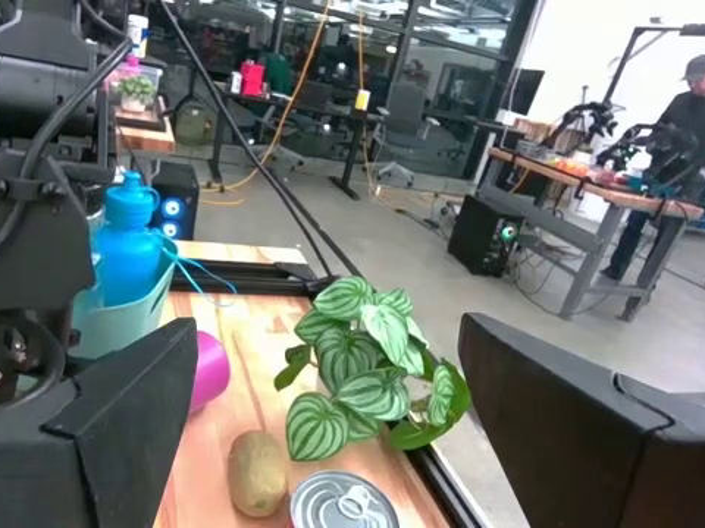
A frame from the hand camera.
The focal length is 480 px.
**In the image, to move the blue bottle at (128,242) to the kiwi at (256,456), is the direction down or up?**
down

**As the picture shows it, must the blue bottle at (128,242) be moved right or left so that it lines up with the unmoving gripper?**
right

**Taking the blue bottle at (128,242) as reference, does the kiwi at (256,456) lie to the right or left of it in the picture?**
right

